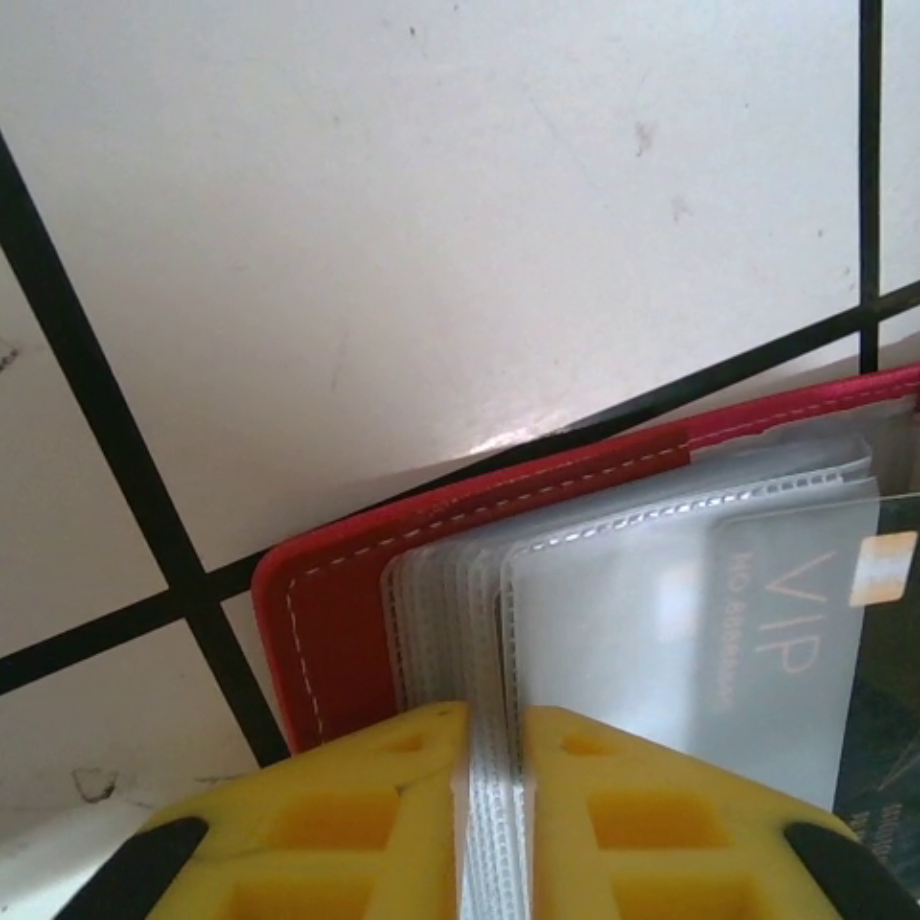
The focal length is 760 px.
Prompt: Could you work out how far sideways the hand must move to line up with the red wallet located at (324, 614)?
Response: About 2cm left, I think.

